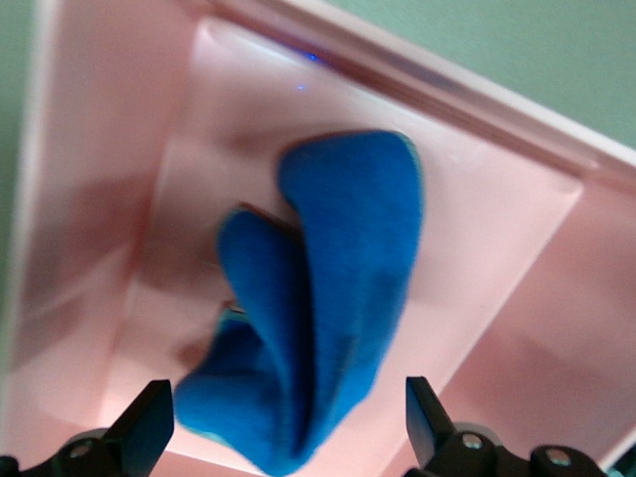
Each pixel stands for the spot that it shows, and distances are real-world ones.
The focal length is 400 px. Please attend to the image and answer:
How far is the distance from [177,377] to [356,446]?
0.14 metres

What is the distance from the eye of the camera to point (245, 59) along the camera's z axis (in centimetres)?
18.8

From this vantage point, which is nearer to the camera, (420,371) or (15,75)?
(15,75)

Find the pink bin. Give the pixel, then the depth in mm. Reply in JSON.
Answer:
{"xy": [499, 248], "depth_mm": 232}

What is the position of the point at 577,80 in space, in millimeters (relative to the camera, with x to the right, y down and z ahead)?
(128, -78, 195)

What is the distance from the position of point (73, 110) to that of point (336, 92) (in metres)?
0.12

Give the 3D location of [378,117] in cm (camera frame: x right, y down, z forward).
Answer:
(3.1, -6.1, 20.1)

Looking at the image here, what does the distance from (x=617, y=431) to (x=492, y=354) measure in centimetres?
8.3

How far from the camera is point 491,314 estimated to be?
0.25m

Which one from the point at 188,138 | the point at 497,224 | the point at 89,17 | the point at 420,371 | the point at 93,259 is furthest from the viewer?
the point at 420,371

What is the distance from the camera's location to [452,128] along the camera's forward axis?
0.666ft

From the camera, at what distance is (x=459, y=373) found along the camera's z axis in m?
0.27

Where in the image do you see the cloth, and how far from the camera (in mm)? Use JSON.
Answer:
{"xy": [335, 278], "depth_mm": 168}

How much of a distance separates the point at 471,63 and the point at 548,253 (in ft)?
0.38

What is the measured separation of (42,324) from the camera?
15.7 centimetres

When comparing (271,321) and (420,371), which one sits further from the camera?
(420,371)

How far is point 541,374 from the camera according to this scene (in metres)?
0.20

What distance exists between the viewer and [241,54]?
0.19m

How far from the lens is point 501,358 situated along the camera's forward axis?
0.23 metres
